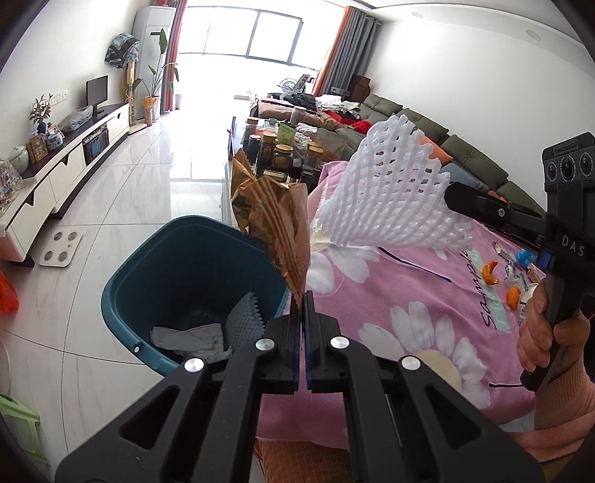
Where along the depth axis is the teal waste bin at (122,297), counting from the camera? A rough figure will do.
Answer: About 8 in.
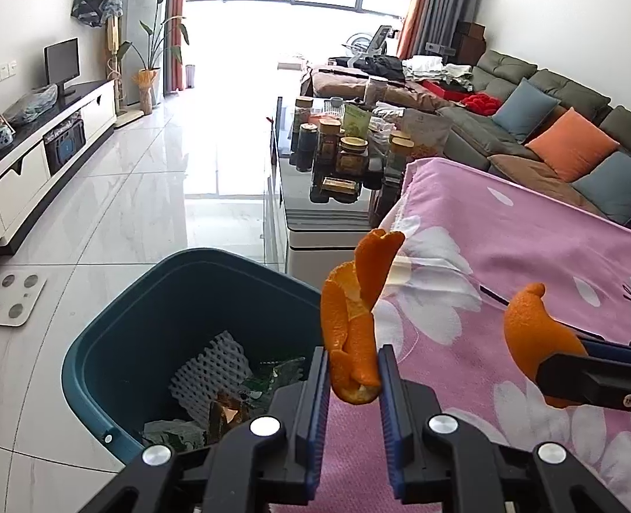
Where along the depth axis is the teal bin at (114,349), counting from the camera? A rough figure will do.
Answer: About 10 in.
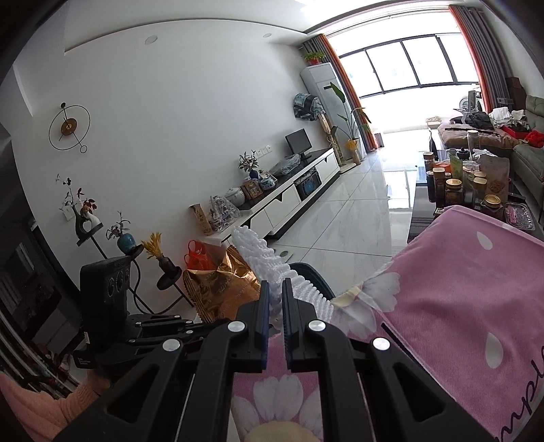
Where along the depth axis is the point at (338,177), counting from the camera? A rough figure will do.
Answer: About 106 in.
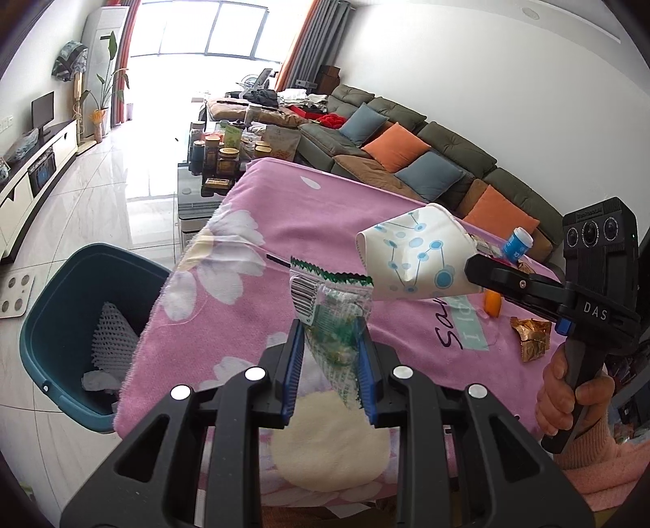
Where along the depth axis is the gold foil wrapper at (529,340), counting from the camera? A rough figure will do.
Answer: About 10 in.
